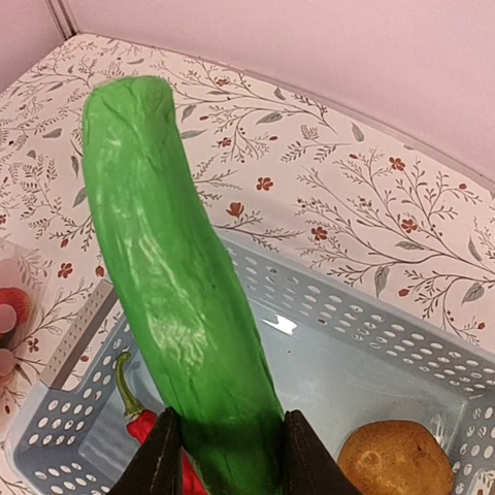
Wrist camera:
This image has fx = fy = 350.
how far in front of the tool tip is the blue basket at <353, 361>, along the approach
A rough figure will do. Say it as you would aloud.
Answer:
Thirteen centimetres
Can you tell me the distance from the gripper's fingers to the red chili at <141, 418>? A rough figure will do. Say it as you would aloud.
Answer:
Seventeen centimetres
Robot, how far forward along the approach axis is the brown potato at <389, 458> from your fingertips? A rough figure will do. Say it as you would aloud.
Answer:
Four centimetres
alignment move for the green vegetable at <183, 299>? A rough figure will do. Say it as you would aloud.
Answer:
One centimetre to the left, then four centimetres up
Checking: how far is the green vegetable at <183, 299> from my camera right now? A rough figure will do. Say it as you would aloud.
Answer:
Eight centimetres
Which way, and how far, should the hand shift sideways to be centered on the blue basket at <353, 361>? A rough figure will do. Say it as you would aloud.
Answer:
Ten centimetres to the right
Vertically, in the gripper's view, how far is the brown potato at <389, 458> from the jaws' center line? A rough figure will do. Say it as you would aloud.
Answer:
Eleven centimetres down
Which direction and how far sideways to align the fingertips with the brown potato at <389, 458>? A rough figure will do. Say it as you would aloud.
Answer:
Ten centimetres to the right
